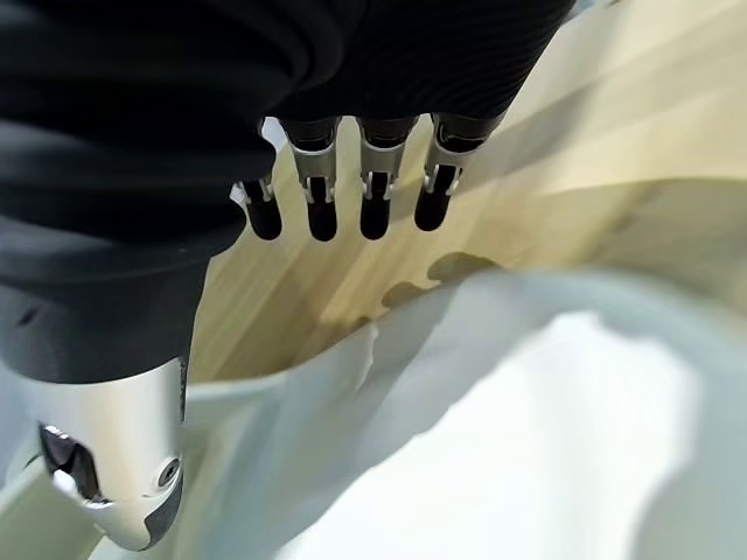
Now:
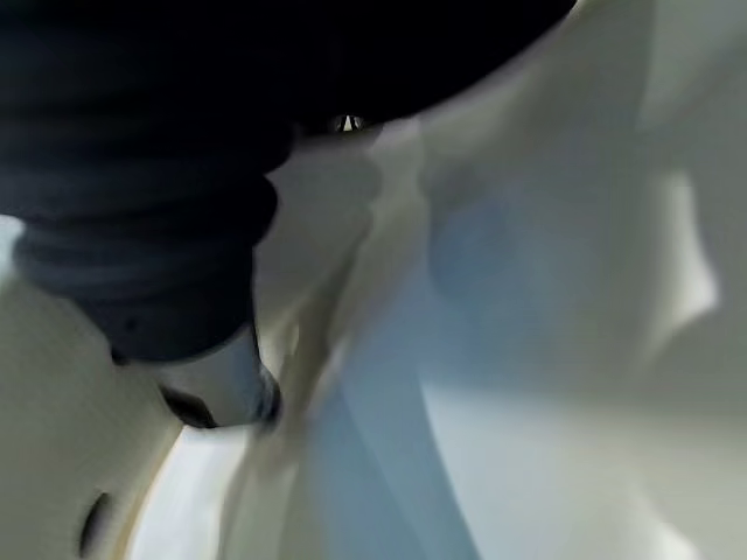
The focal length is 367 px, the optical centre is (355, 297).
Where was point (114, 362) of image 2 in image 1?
on the gripper
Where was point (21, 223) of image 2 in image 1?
out of view
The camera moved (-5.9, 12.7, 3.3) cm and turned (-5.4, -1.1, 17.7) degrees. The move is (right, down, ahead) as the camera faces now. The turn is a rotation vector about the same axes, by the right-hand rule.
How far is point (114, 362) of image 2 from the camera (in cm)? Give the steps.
Match in image 1: it moves with the camera, so can't triangulate
Estimated depth: about 10.7 cm
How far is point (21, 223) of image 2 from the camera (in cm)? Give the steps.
Match in image 1: out of view, so can't triangulate
Estimated depth: about 9.1 cm
